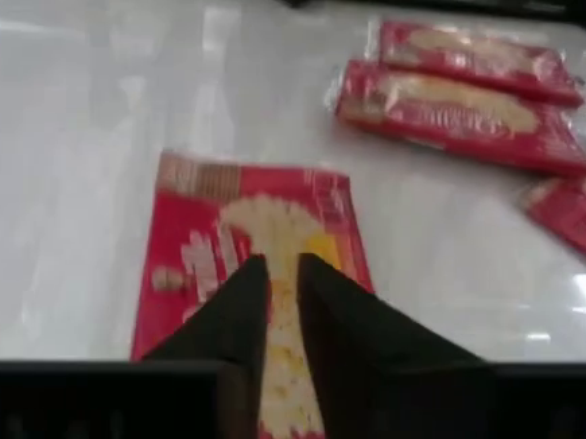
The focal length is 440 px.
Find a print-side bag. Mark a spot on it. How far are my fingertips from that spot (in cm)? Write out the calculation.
Where the fingertips would meet: pixel (282, 280), depth ~ 11.0 cm
Print-side bag: pixel (464, 119), depth ~ 29.2 cm
Forward = object depth - fingertip depth = 29.2 - 11.0 = 18.2 cm
Right of the fingertips ~ 14.0 cm
Down from the fingertips ~ -7.6 cm
Distance = sqrt(forward**2 + right**2 + down**2) = sqrt(18.2**2 + 14.0**2 + (-7.6)**2) = 24.2 cm
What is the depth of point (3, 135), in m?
0.254
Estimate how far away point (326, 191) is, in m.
0.240
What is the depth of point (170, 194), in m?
0.222
